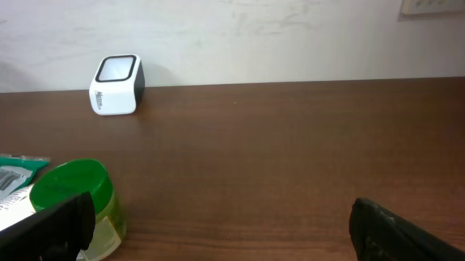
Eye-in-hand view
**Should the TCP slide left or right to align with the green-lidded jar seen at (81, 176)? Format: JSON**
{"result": "left"}

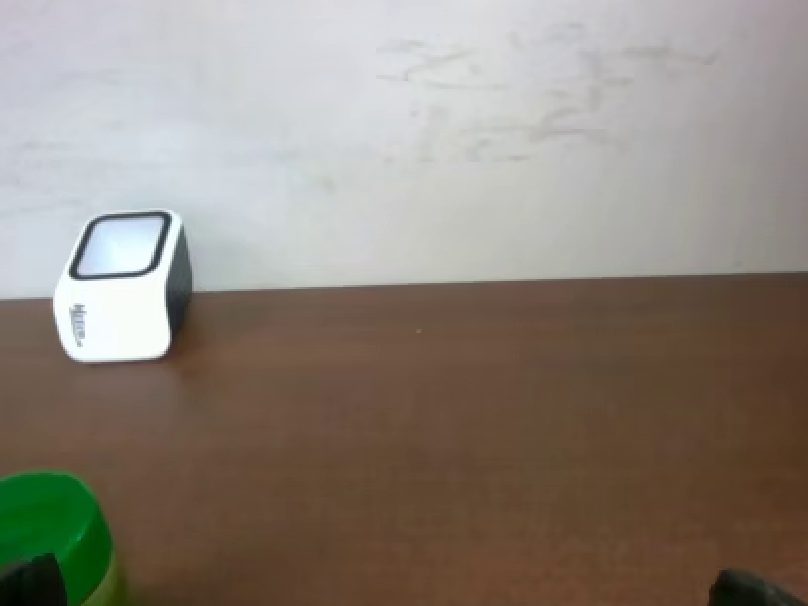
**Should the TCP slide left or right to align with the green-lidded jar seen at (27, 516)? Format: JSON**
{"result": "left"}

